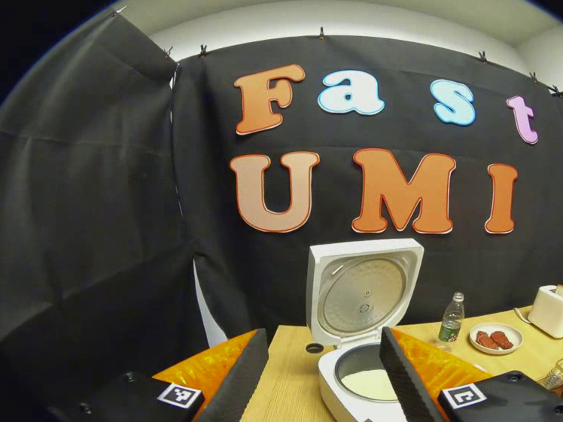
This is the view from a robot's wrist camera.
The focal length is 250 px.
Compare the depth of the point at (366, 365) and the point at (467, 335). Which is farther?
[1] the point at (467, 335)
[2] the point at (366, 365)

[1] the point at (467, 335)

From the camera's point of view, which is nearer: the point at (163, 323) or the point at (166, 239)?
[1] the point at (163, 323)
[2] the point at (166, 239)

[1] the point at (163, 323)

Estimate depth: the point at (297, 58).
[1] 31.2 inches
[2] 58.8 inches

[1] 31.2 inches

